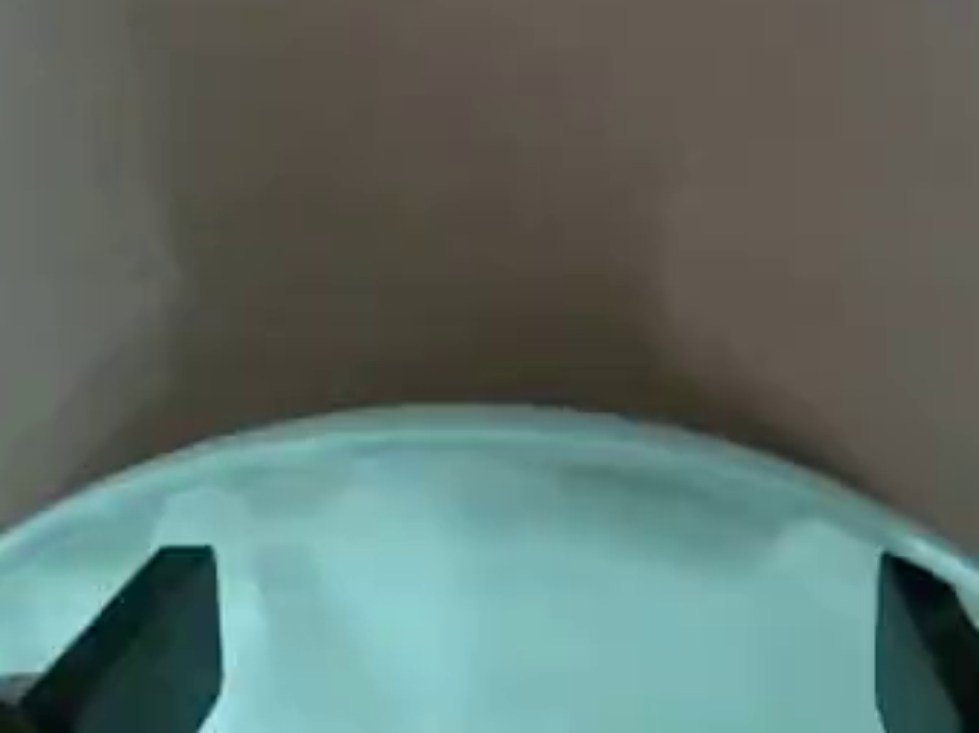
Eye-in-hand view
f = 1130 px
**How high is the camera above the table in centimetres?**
The camera is at 13cm.

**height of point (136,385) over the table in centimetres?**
Its height is 0cm.

